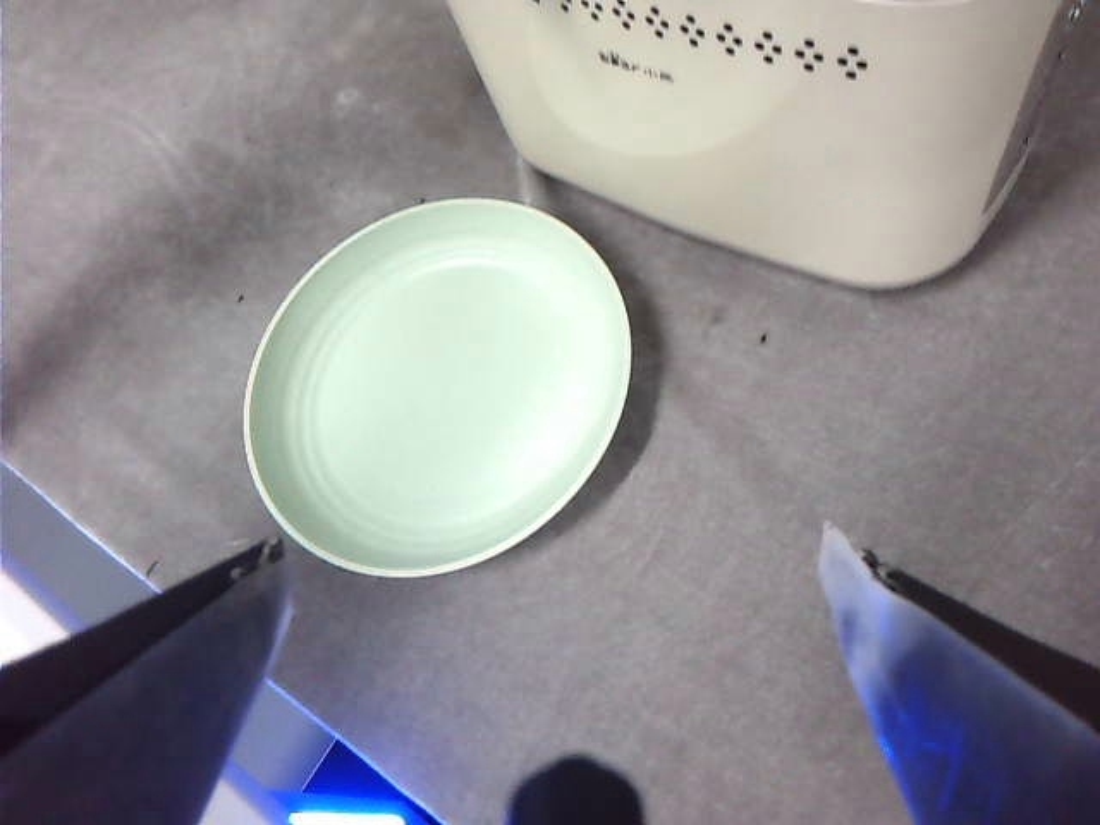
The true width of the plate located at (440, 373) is 19.5 centimeters.
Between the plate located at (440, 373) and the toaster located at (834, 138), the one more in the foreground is the toaster.
